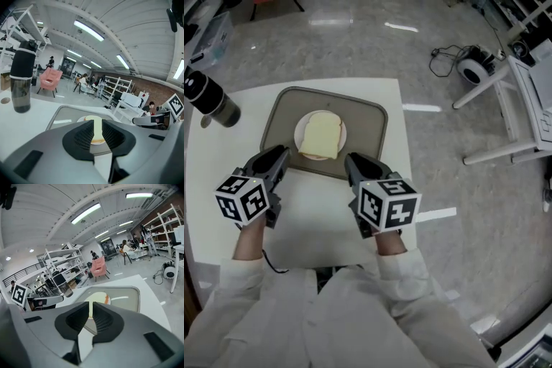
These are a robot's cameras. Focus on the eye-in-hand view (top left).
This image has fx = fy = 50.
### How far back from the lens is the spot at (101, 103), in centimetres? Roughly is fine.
~309 cm

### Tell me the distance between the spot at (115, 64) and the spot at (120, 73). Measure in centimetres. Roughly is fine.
~92 cm

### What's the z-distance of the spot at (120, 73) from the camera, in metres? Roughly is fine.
~4.25 m

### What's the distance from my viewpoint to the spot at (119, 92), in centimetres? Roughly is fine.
~364 cm

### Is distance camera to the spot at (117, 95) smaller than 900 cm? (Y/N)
Y

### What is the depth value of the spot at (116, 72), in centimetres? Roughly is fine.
~453 cm

